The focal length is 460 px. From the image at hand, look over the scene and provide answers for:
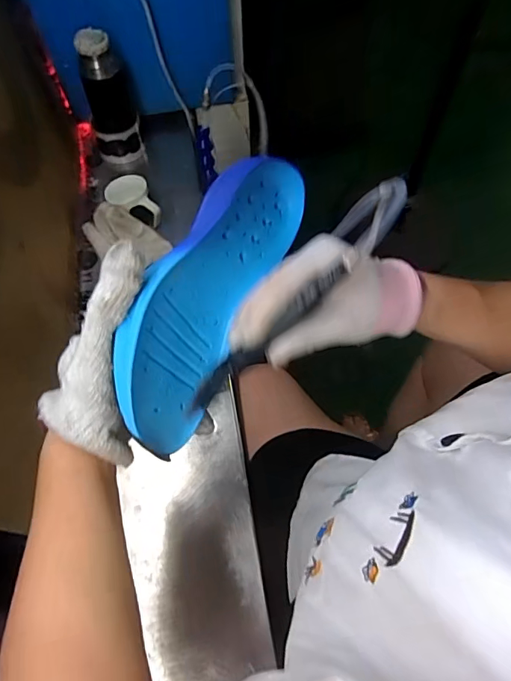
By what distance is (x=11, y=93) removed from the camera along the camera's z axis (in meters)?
0.60

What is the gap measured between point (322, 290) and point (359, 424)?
32.33 inches

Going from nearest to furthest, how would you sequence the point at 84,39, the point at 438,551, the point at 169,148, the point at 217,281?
the point at 438,551
the point at 217,281
the point at 84,39
the point at 169,148

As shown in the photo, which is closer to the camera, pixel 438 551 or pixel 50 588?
pixel 438 551

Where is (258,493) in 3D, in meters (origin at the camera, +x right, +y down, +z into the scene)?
(0.003, 0.181, 0.547)

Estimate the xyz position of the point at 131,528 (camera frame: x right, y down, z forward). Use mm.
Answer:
(-139, 210, 514)

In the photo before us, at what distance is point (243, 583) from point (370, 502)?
298 millimetres

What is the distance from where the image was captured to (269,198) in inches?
15.77

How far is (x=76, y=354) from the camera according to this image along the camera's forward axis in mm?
302

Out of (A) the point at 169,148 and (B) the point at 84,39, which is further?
(A) the point at 169,148

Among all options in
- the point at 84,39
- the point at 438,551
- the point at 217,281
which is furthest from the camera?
the point at 84,39

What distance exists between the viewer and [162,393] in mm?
329

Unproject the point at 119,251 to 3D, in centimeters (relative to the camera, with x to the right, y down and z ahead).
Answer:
(-8.8, -5.8, 29.8)

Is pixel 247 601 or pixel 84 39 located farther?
pixel 84 39

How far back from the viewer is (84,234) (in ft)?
2.30

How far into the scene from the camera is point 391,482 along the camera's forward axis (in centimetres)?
26.0

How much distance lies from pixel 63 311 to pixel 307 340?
418 mm

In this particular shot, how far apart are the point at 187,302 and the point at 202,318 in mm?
19

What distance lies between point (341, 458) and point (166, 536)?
0.702 ft

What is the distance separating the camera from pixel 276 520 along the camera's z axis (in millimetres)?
534

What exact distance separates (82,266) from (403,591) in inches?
24.60

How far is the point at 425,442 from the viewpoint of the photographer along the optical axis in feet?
1.02

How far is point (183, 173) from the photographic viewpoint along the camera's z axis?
0.83m
